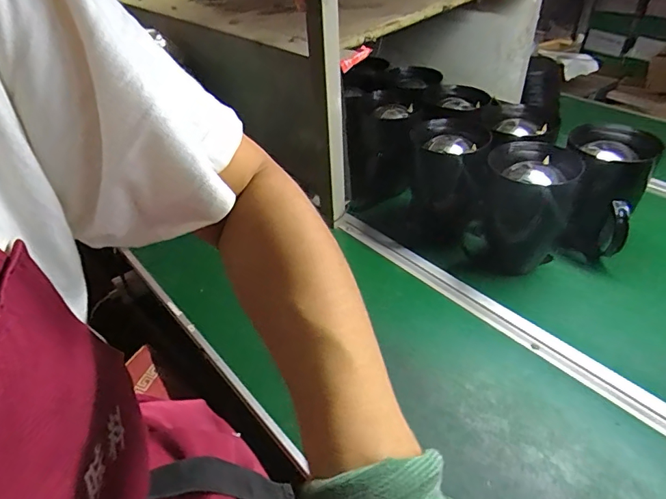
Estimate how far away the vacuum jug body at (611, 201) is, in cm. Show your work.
Edge pixels: (623, 125), (571, 251)
Real span ≈ 22.2 cm
Span in pixels = √((623 - 571)² + (251 - 125)²) = 136 px
Focal length ≈ 460 px
Distance = focal length · real span / span in pixels = 460 · 22.2 / 136 = 75.1 cm
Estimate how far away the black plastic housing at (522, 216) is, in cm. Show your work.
Edge pixels: (539, 141), (520, 275)
Real span ≈ 21.6 cm
Span in pixels = √((539 - 520)² + (275 - 141)²) = 135 px
Distance = focal length · real span / span in pixels = 460 · 21.6 / 135 = 73.6 cm
